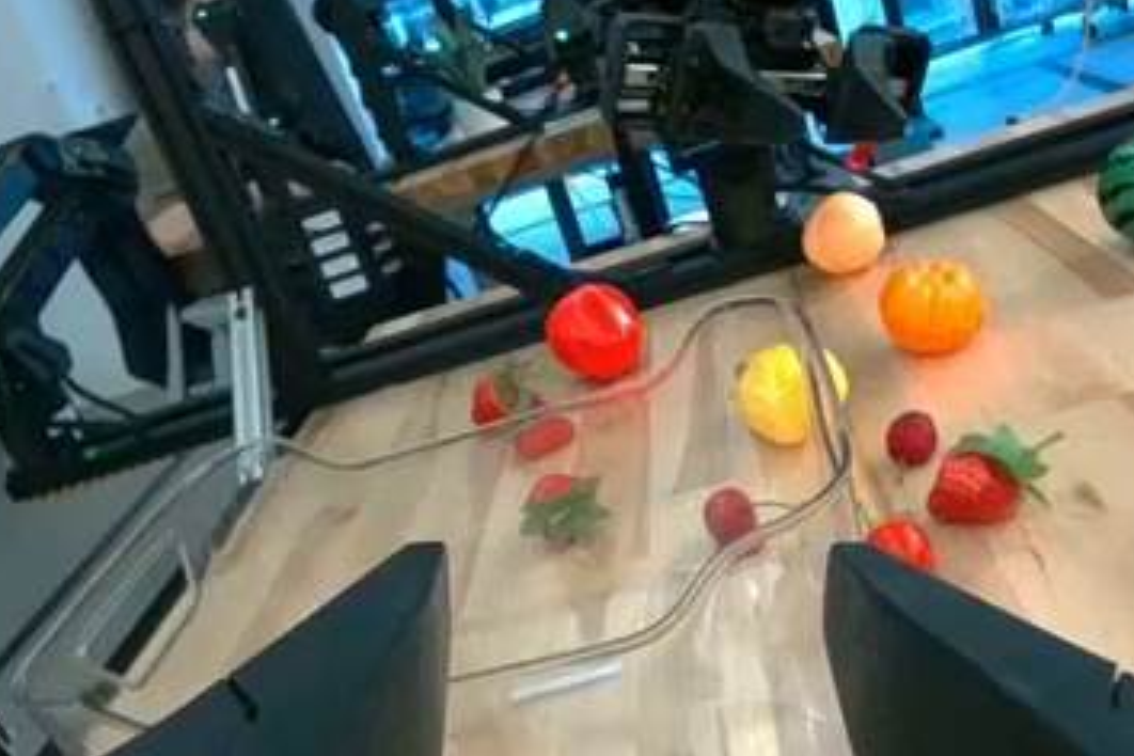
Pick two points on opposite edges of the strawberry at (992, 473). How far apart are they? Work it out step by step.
Physical size ≈ 3.7 cm
Edges: (987, 519), (998, 427)
Apparent size = √((998 - 987)² + (519 - 427)²) = 93 px
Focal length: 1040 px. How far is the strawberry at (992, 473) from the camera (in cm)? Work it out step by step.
Distance from the camera = focal length · physical size / apparent size = 1040 · 3.7 / 93 = 41.4 cm
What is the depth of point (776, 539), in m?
0.431
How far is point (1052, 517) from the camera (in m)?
0.382
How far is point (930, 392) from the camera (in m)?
0.499
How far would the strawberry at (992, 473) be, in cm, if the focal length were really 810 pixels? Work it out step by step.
Distance from the camera = focal length · physical size / apparent size = 810 · 3.7 / 93 = 32.2 cm
